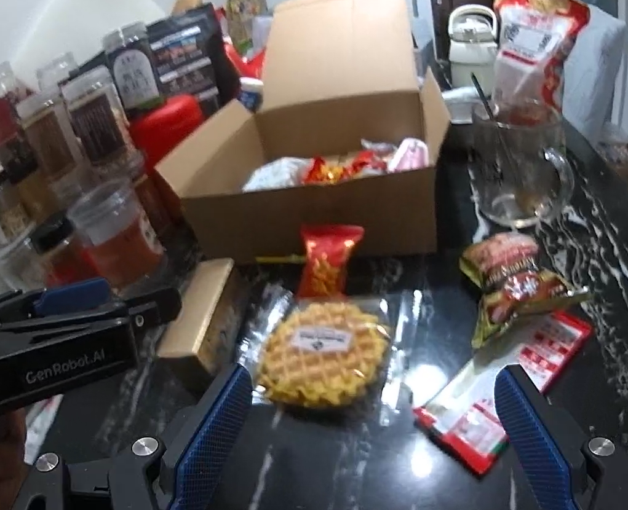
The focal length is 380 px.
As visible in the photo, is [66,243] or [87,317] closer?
[87,317]

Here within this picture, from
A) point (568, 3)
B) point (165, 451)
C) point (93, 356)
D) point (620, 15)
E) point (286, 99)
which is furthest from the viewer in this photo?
point (620, 15)

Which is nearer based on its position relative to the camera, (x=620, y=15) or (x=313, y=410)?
(x=313, y=410)

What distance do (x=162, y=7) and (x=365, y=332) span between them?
0.85m

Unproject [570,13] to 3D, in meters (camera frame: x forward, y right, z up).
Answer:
(0.299, 0.284, 0.290)

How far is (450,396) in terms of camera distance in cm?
20.9

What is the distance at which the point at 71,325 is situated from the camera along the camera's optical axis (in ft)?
0.42

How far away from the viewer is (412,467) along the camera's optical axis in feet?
0.62

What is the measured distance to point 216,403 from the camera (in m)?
0.10

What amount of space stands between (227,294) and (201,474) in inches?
8.67

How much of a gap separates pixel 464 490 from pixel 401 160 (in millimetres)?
329

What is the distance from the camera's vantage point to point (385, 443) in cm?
20.7

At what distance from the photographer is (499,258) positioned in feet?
0.78

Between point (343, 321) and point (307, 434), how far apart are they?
82 mm

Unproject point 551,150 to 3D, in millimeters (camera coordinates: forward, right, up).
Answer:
(260, 193, 90)

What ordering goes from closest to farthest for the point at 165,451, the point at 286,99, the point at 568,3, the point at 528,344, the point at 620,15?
1. the point at 165,451
2. the point at 528,344
3. the point at 568,3
4. the point at 286,99
5. the point at 620,15

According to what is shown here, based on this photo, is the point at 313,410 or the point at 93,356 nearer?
the point at 93,356

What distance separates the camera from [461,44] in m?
0.60

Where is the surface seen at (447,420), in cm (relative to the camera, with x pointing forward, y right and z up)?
(19.9, 7.6, -9.9)

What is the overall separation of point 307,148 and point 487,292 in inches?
14.83

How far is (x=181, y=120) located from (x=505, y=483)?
0.48 meters

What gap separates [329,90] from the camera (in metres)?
0.49

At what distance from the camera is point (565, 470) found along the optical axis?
0.194ft
